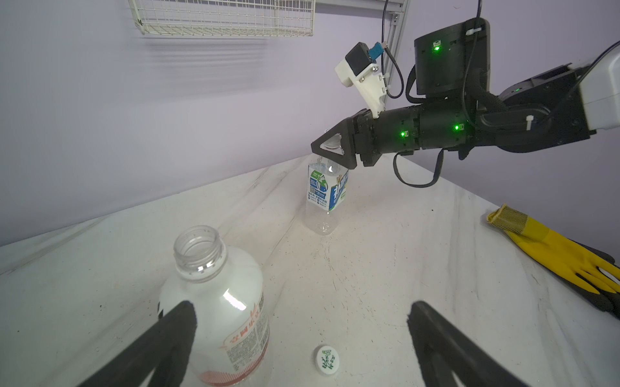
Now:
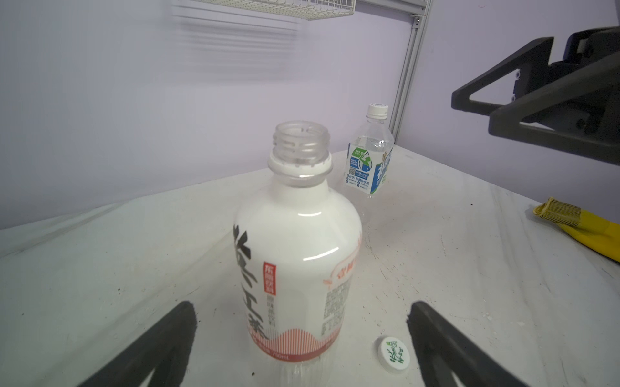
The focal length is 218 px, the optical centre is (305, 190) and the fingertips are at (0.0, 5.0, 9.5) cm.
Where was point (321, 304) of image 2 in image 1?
[224, 357]
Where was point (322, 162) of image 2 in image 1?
[214, 262]
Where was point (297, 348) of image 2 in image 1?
[218, 380]
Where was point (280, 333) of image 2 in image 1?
[200, 373]
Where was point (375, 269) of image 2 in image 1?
[328, 280]
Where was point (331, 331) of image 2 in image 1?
[247, 364]
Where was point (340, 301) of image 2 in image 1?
[247, 348]
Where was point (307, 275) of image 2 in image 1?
[205, 346]
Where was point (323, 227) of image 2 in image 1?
[218, 309]
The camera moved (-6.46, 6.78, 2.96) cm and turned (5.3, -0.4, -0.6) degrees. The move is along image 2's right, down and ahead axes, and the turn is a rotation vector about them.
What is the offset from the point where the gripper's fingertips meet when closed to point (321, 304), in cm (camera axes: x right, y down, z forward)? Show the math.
In image 1: (224, 357)
Lens distortion: small
Without the rotation = (224, 357) rotated by (-5.3, 0.4, 0.6) degrees = (217, 390)
Disparity in x = 217 - 321 = -104 px
Pixels from centre = 217 - 305 = -88 px
Depth = (focal length * move right - pixels from centre * move ahead) / disparity = (218 * (-6.46) - (-88) * 2.96) / (-104) = (-1408.28 - (-260.48)) / (-104) = -1147.8 / (-104) = 11.0 cm
Right of the camera ~ 0.8 cm
Down from the camera ~ 5.4 cm
From the fingertips = (right, down, depth) - fingertips = (0.8, 5.4, 11.0) - (0.0, 5.0, 9.5) = (0.8, 0.4, 1.5) cm
Would the fingertips close on that exact spot? maybe
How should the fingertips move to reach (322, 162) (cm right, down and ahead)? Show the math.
In image 1: (214, 262)
Lens distortion: small
Without the rotation = (214, 262) rotated by (-5.3, 0.4, 0.6) degrees = (212, 284)
Disparity in y = 284 - 162 = 122 px
Pixels from centre = 284 - 190 = 94 px
Depth = (focal length * move down - pixels from centre * move ahead) / disparity = (218 * 6.78 - 94 * 2.96) / 122 = (1478.04 - 278.24) / 122 = 1199.8 / 122 = 9.8 cm
Right of the camera = (x - centre x) * depth / focal length = (322 - 305) * 9.8 / 218 = 0.8 cm
Down from the camera = (y - centre y) * depth / focal length = (162 - 190) * 9.8 / 218 = -1.3 cm
From the fingertips = (right, down, depth) - fingertips = (0.8, -1.3, 9.8) - (0.0, 5.0, 9.5) = (0.8, -6.3, 0.3) cm
Would the fingertips close on that exact spot? no
